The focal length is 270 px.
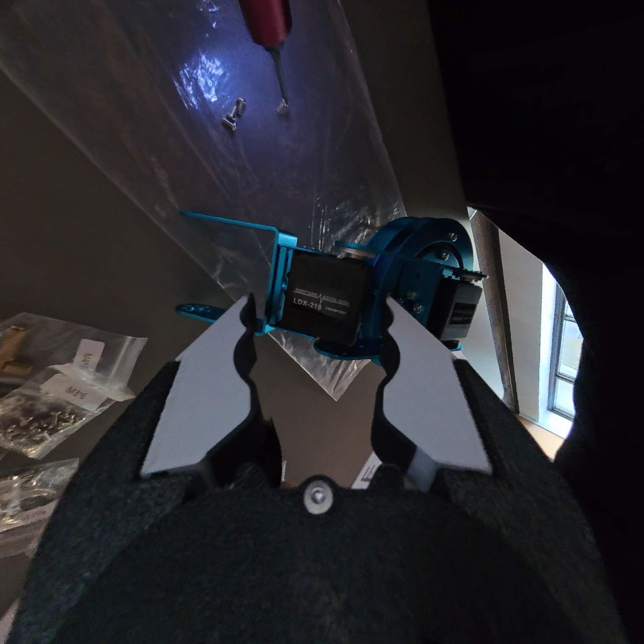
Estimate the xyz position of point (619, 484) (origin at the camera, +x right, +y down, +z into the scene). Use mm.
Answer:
(200, 109, 181)

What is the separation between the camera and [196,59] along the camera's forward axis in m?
0.137

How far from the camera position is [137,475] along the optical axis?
0.059 m

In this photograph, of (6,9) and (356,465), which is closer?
(6,9)

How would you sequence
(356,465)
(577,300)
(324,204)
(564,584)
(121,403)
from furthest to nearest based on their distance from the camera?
(356,465) > (577,300) > (324,204) > (121,403) > (564,584)

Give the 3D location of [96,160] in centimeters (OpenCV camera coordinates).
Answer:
(-10.7, -7.6, 12.8)

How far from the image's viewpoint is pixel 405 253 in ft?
0.555

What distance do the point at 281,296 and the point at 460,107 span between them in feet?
0.867

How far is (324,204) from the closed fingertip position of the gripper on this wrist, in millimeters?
94

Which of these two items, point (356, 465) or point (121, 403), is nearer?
point (121, 403)

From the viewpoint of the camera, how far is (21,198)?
0.119 metres

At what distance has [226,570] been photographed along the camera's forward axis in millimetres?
43

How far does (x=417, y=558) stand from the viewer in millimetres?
44

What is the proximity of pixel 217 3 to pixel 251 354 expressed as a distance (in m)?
0.176

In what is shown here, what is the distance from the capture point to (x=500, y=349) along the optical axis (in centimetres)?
290.6

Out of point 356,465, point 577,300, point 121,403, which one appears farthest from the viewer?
point 356,465

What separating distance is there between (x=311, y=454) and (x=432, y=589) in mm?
284

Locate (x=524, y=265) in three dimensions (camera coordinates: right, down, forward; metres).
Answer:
(1.544, -0.431, 2.060)

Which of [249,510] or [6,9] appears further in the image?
[6,9]

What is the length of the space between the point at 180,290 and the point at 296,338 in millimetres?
100

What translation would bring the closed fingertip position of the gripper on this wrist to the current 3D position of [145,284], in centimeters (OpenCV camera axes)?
(-10.2, -0.7, 0.4)

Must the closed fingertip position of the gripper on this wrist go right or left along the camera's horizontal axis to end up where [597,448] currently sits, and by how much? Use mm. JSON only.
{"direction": "right", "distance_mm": 203}

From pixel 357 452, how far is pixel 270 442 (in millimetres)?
153

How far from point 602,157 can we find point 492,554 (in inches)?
10.88

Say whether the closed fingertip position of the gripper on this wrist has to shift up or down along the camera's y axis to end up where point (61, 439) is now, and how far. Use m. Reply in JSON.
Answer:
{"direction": "down", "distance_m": 0.082}

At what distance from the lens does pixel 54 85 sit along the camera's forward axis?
11.4cm

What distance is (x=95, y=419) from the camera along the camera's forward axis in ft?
0.537
